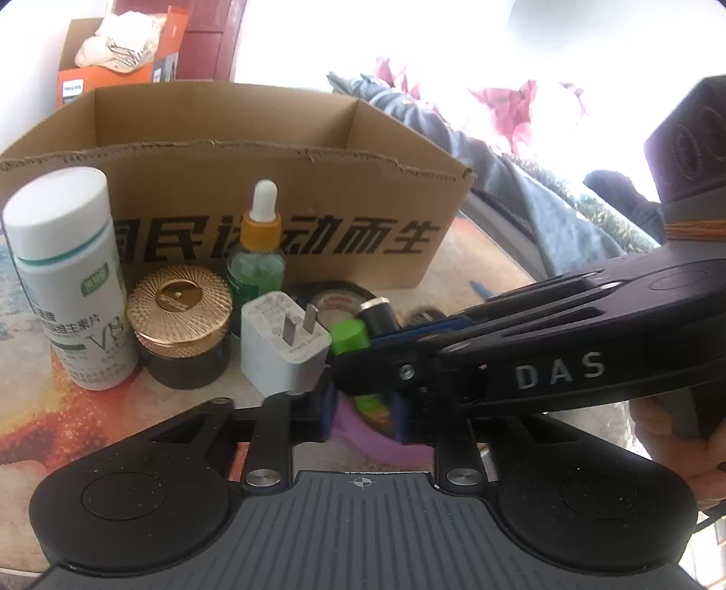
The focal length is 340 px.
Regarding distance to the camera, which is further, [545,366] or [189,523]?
[545,366]

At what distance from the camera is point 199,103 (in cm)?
27.3

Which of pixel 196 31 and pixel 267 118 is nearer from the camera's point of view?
pixel 267 118

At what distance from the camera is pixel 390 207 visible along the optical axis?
0.208 metres

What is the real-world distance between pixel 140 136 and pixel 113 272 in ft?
0.803

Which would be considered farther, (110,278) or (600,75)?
(600,75)

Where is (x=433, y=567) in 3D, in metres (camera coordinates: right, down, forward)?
(0.010, 0.040, 0.039)

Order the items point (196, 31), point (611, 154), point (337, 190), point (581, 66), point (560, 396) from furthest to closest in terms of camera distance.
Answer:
point (581, 66) > point (196, 31) > point (611, 154) > point (337, 190) > point (560, 396)

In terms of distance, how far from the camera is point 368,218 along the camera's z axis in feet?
0.683

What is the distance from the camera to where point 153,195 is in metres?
0.138

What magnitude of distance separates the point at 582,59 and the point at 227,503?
2329 millimetres

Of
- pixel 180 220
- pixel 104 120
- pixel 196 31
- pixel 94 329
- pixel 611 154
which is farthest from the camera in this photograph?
pixel 196 31

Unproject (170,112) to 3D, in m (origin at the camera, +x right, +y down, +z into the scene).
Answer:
(-0.198, -0.188, 0.263)

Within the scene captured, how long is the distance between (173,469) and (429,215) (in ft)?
0.690

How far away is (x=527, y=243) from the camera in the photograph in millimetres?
439

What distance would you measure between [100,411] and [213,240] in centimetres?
11.4

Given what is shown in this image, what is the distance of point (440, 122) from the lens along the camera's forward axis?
2.133ft

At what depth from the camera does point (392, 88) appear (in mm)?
851

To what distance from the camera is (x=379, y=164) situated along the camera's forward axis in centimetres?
18.1

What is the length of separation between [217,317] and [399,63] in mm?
1050

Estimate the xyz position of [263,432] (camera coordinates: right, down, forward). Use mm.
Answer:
(-26, 33, 78)

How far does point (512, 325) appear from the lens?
0.270ft
